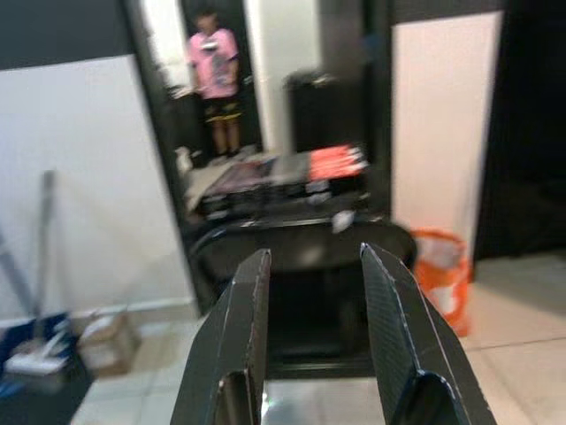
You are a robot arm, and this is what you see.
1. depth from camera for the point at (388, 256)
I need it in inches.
3.8 inches
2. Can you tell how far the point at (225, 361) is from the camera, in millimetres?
66 millimetres
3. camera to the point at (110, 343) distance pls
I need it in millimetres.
1095 millimetres
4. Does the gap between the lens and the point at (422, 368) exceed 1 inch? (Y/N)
Y
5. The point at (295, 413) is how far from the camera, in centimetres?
97.9 centimetres
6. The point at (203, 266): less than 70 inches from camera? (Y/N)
Y
